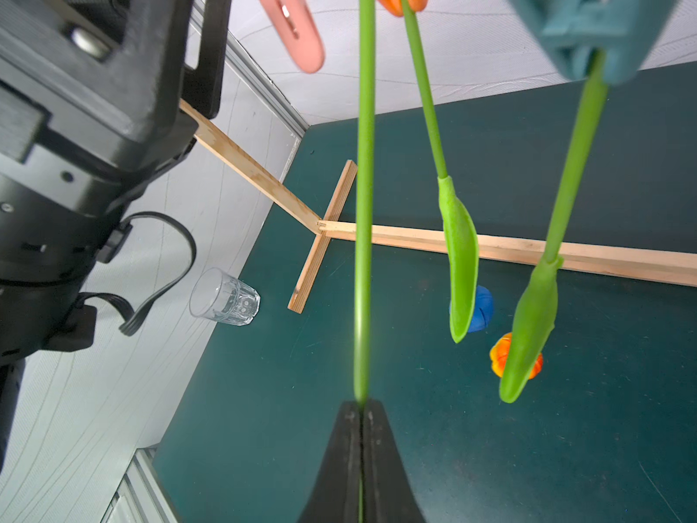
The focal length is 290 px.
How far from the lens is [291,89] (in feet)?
2.115

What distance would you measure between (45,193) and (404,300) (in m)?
0.352

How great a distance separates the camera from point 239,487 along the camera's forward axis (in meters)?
0.421

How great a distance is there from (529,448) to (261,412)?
0.354 metres

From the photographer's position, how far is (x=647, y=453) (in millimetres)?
228

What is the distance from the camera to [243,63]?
0.598 metres

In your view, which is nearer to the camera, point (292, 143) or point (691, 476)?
point (691, 476)

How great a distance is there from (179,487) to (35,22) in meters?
0.594

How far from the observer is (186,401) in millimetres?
561

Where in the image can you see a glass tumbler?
(224, 299)

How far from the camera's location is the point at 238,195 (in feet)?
2.106

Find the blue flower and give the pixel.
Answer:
[481,310]

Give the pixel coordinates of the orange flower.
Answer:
(499, 355)

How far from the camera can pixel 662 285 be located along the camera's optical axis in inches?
10.25

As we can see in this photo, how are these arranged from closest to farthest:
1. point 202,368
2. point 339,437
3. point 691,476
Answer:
1. point 339,437
2. point 691,476
3. point 202,368

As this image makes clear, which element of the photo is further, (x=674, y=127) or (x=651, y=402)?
(x=674, y=127)

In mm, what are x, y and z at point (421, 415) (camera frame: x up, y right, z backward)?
(-159, 83, -329)

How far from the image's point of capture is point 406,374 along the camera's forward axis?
35.6 centimetres

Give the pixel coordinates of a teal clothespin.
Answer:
(593, 26)

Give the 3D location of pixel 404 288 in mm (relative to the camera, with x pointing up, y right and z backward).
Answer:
(-34, 80, -405)
